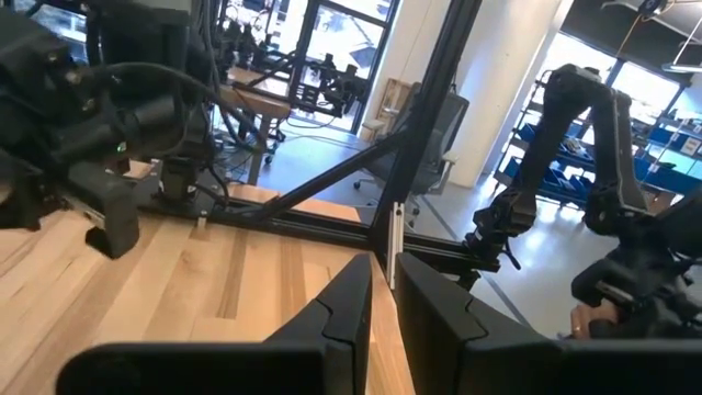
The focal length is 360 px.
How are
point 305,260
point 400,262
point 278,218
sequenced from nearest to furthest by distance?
1. point 400,262
2. point 305,260
3. point 278,218

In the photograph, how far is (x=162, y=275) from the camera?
0.443 m

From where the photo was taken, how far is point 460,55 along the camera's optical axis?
0.550 m

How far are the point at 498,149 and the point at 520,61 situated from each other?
105.1cm

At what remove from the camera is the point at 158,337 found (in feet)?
1.190

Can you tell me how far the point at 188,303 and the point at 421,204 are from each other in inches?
125.22

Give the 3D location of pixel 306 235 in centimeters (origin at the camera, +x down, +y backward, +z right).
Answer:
(6.1, -63.3, -8.3)

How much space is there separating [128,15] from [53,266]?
1.076 feet

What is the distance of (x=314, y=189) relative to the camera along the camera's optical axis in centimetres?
61.2

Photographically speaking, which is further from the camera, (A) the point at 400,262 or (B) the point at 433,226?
(B) the point at 433,226

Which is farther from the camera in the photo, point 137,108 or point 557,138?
point 557,138

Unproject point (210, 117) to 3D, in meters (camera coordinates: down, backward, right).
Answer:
(-0.123, -0.525, -0.212)

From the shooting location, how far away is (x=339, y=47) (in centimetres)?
377.3

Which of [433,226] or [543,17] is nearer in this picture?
[433,226]

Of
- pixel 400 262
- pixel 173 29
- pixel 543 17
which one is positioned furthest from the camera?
pixel 543 17

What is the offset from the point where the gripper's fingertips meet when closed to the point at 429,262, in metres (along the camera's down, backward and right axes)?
(0.103, -0.592, 0.140)

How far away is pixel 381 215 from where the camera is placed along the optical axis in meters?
0.650

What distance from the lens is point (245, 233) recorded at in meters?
0.592

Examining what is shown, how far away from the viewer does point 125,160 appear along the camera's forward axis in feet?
0.898

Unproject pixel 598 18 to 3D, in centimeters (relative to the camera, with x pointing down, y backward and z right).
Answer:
(-215.7, -414.2, 289.1)

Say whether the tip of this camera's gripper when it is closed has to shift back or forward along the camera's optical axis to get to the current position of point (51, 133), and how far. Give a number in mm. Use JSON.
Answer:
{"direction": "forward", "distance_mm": 103}

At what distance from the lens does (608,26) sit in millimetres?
4172

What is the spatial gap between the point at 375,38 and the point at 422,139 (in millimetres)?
3563

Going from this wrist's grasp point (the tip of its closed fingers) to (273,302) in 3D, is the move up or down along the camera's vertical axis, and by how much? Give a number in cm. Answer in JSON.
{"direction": "down", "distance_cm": 11.3}

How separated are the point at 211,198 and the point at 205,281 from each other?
19.2 cm

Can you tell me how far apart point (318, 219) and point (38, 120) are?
19.36 inches

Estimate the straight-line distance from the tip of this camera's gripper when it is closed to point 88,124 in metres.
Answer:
0.228
